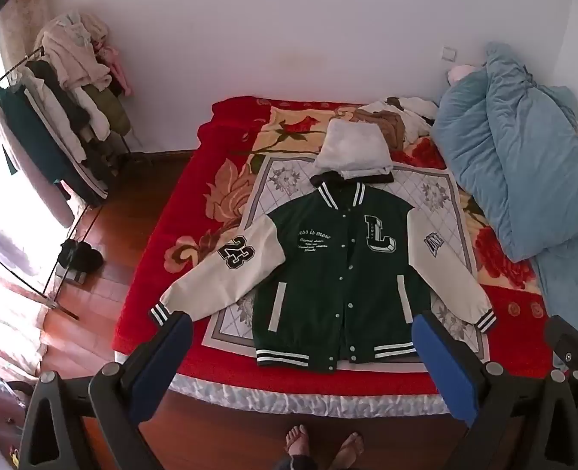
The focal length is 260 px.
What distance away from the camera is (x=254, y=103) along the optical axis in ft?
4.299

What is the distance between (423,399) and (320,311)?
1.310ft

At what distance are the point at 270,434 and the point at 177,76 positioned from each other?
6.293ft

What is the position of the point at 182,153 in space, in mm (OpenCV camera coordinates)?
(-813, -614, 1782)

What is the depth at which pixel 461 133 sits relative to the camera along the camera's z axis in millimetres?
877

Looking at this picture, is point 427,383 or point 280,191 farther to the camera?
point 280,191

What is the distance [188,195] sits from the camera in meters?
0.969

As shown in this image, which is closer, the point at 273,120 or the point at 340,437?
the point at 340,437

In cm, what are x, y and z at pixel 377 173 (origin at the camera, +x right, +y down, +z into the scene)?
(32.9, -22.8, 91.0)

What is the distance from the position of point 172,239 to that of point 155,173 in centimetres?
116.7

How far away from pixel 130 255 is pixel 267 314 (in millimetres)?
1138

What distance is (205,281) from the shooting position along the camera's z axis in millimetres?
765

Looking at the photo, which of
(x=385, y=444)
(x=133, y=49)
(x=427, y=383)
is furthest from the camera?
(x=133, y=49)

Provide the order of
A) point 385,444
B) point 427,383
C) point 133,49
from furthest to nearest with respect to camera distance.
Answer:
point 133,49
point 385,444
point 427,383

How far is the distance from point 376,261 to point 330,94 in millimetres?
998

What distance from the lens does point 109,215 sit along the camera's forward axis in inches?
61.31

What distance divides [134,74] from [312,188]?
141.4cm

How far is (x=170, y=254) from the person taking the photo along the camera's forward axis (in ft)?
2.706

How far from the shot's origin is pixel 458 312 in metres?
0.642

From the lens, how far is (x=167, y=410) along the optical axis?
88.5 cm

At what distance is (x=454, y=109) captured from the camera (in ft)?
2.942

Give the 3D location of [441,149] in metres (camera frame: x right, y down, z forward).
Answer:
(0.683, -0.387, 0.980)

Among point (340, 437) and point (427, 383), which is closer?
point (427, 383)
